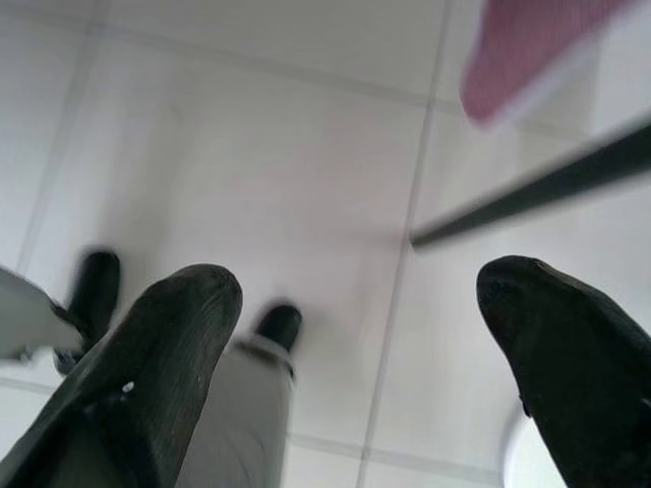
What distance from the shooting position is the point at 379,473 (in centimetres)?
60.8

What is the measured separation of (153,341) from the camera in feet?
0.212

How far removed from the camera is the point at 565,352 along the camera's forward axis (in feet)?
0.239

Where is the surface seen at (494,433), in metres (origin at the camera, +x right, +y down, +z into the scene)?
(0.262, 0.307, 0.629)

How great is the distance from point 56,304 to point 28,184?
25.9cm

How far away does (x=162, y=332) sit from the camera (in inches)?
2.63

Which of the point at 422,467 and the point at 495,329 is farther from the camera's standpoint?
the point at 422,467

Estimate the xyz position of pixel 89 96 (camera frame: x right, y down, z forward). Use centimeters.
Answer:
(-38.6, -22.7, 66.7)

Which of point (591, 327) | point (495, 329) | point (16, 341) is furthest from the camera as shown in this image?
point (16, 341)

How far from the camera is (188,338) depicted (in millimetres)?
73

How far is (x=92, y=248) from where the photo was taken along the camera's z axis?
24.47 inches

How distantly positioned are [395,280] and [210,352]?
0.576 m

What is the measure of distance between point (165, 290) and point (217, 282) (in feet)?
0.048

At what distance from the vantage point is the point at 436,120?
0.682 metres

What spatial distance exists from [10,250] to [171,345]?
0.710 metres

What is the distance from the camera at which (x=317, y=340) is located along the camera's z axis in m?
0.622

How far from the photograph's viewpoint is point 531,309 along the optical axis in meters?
0.082

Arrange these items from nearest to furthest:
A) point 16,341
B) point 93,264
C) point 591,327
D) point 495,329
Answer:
point 591,327 < point 495,329 < point 16,341 < point 93,264

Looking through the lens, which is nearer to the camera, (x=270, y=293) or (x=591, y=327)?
(x=591, y=327)

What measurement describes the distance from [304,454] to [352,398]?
0.354ft

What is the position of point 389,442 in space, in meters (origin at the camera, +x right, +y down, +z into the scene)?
(0.096, 0.313, 0.614)

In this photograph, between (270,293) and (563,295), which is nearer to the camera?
(563,295)
